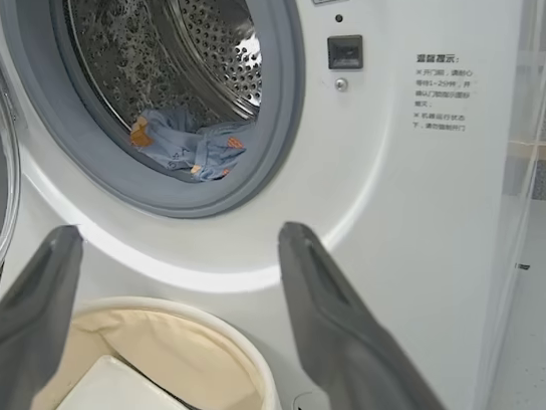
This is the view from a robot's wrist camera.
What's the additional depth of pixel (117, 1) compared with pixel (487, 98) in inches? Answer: About 12.8 inches.
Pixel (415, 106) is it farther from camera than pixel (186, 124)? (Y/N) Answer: N.
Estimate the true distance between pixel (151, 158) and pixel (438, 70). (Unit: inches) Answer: About 14.3 inches.
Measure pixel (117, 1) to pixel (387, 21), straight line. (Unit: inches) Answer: About 17.9 inches.
